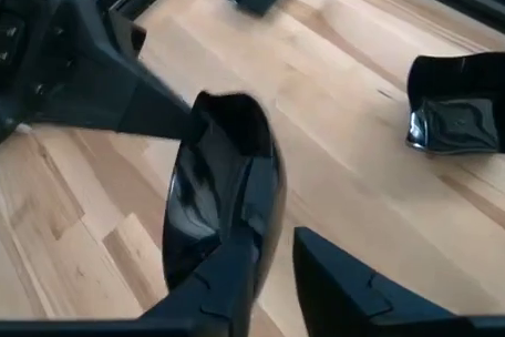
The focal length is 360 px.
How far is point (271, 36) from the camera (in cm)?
39.3
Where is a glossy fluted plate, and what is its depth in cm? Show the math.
Position in the image: (475, 111)
Edge pixels: (474, 152), (476, 54)
Size in pixels = √((476 − 474)² + (152 − 54)²) = 98 px
Actual size ≈ 7.8 cm
Distance = focal length × actual size ÷ size in pixels = 360 × 7.8 ÷ 98 = 28.7 cm
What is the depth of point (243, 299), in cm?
7.5
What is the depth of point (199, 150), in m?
0.165
